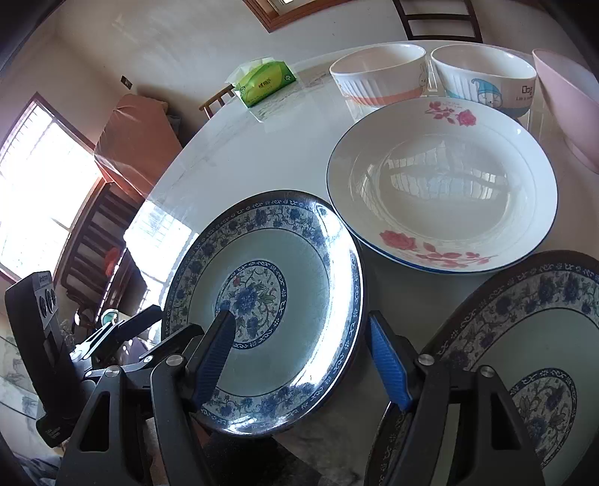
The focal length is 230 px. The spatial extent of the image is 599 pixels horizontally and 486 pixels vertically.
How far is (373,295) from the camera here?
13.4 cm

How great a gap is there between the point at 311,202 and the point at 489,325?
0.14 m

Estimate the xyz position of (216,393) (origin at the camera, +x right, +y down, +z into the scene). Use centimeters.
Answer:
(-6.2, 10.5, 14.2)

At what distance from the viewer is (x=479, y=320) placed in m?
0.08

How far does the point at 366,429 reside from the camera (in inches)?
3.79

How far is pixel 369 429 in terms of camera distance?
0.10m

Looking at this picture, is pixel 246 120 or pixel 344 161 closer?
pixel 344 161

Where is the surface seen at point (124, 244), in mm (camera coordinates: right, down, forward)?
(-2095, -112, 2191)

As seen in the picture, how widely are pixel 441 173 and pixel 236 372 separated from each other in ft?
0.70

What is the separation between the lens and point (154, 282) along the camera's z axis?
286 millimetres

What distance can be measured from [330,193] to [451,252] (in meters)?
0.09

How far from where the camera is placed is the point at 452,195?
0.13 metres

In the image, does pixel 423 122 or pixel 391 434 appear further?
pixel 423 122

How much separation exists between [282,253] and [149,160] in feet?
7.28

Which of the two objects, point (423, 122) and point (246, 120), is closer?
point (423, 122)

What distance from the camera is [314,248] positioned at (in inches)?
6.33

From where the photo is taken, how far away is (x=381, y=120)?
169mm
